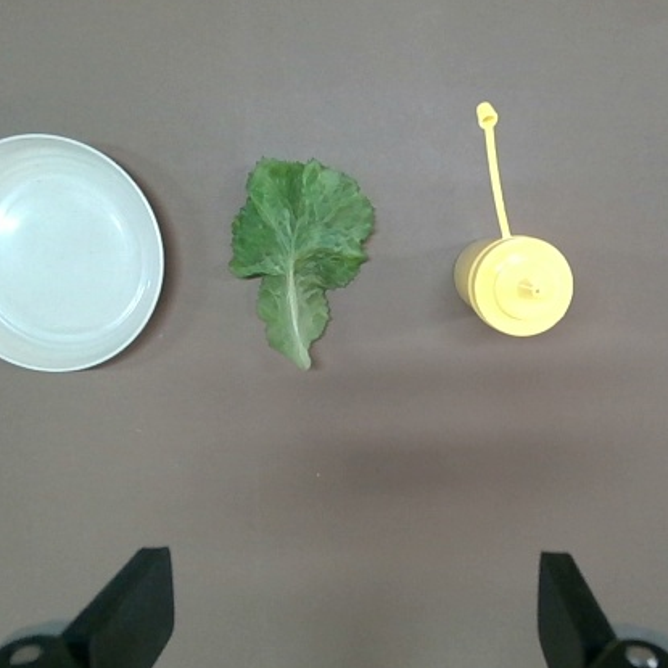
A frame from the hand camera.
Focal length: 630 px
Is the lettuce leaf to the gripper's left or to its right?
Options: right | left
left
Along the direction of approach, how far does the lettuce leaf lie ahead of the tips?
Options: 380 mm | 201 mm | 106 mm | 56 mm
380 mm
